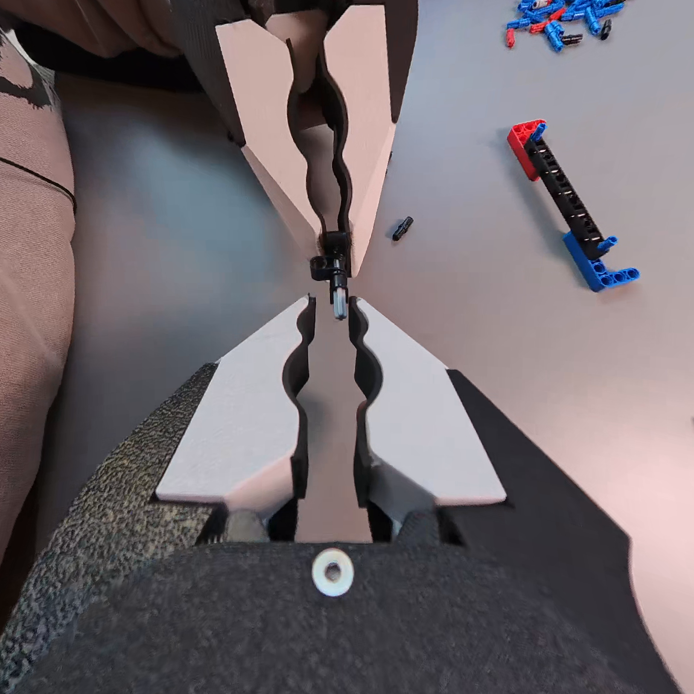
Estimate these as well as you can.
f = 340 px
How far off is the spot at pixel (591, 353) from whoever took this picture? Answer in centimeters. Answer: 18.8 cm
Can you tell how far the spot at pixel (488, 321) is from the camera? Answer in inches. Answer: 7.6 in
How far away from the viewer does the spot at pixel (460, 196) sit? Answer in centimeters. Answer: 21.4 cm
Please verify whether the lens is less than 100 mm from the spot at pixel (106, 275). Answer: nope
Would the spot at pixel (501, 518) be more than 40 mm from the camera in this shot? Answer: yep
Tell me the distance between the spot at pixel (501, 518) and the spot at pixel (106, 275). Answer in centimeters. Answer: 22.6 cm
